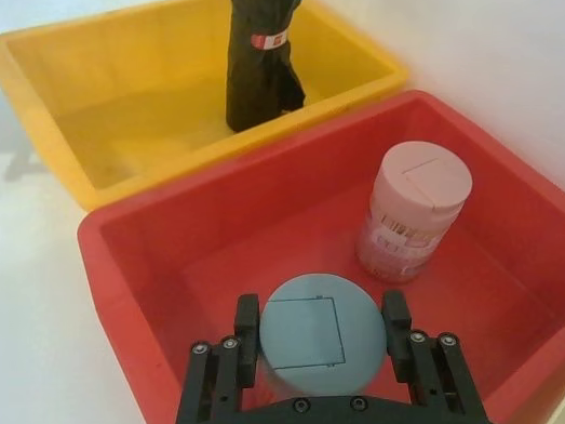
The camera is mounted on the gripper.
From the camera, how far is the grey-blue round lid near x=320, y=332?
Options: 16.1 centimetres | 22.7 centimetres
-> 16.1 centimetres
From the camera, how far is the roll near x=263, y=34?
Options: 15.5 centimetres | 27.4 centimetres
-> 27.4 centimetres
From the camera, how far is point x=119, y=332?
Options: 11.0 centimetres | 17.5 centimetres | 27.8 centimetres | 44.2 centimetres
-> 17.5 centimetres
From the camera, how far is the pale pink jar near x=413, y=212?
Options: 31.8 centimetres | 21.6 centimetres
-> 21.6 centimetres
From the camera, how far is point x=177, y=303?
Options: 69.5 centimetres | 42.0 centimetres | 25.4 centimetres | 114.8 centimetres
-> 25.4 centimetres
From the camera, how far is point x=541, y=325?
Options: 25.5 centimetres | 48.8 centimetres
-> 25.5 centimetres
